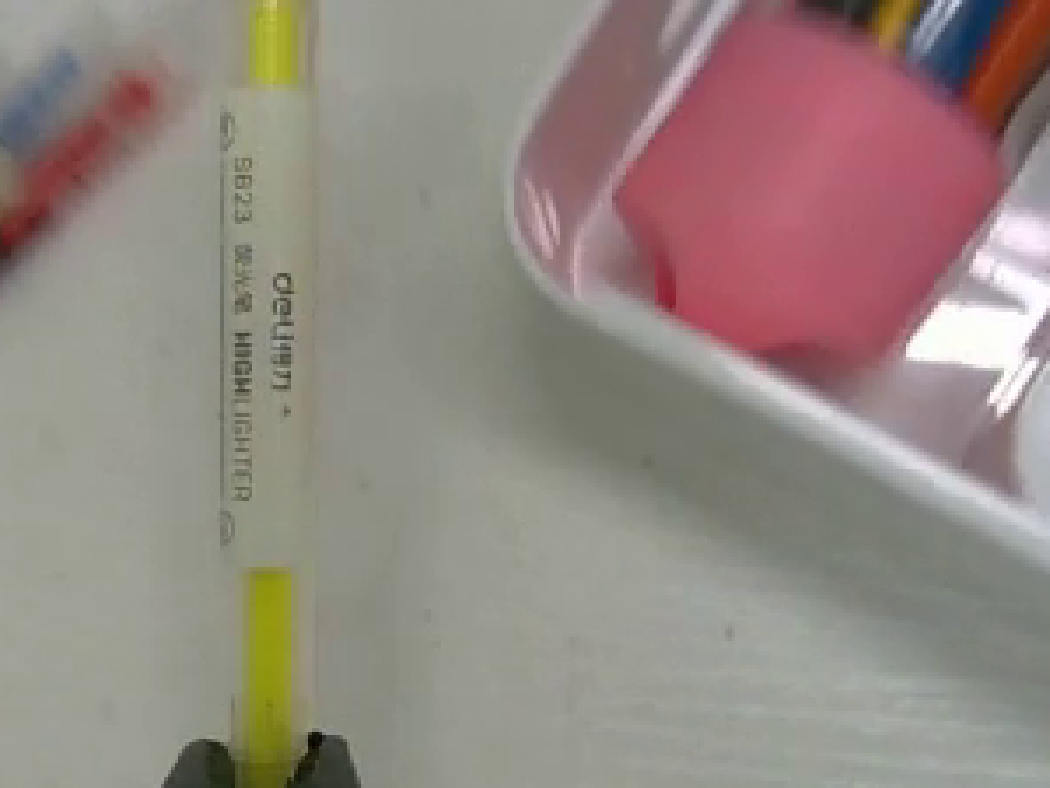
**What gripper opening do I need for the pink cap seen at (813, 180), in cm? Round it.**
around 4 centimeters

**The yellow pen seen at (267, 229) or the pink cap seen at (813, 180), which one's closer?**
the yellow pen

